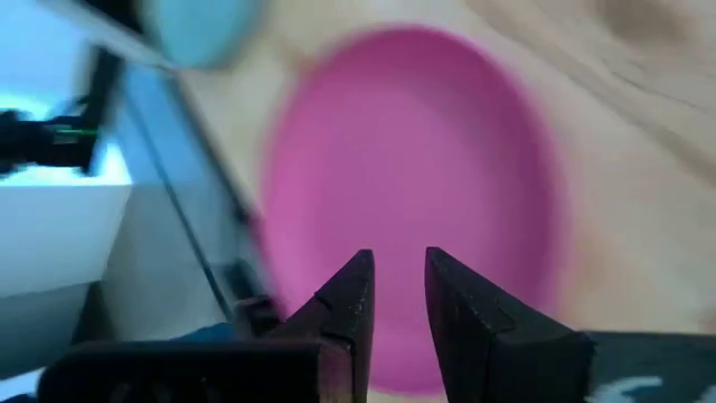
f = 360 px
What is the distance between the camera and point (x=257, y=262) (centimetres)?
29.3 cm
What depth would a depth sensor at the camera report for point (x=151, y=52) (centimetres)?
40.7 cm
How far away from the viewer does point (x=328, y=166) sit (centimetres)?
25.4 cm
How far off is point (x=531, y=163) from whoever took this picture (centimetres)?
16.1 cm
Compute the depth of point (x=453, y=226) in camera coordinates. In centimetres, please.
19.6 cm
